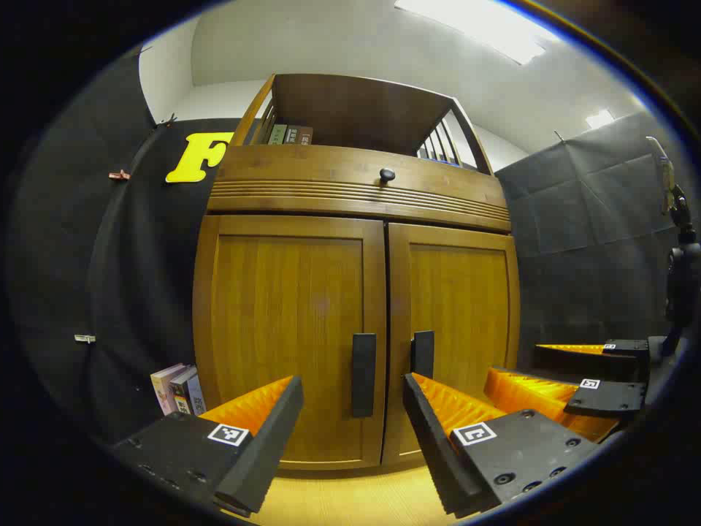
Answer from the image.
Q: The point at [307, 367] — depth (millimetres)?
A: ~297 millimetres
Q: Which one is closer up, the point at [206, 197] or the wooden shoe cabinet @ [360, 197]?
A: the wooden shoe cabinet @ [360, 197]
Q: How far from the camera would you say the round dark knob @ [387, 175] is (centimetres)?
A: ~35.3 centimetres
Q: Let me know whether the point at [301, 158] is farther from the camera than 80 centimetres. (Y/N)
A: N
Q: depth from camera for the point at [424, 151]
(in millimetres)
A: ~893 millimetres
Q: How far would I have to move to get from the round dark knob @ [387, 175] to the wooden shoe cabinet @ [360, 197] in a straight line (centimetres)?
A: ~6.2 centimetres
